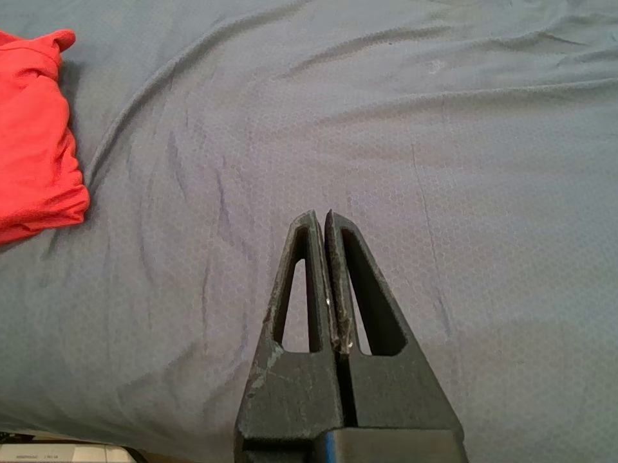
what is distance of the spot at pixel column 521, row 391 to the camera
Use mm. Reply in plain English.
Close to 295 mm.
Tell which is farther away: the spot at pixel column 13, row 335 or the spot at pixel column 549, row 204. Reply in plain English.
Looks like the spot at pixel column 549, row 204.
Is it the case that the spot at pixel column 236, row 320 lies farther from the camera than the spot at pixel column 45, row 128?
No.
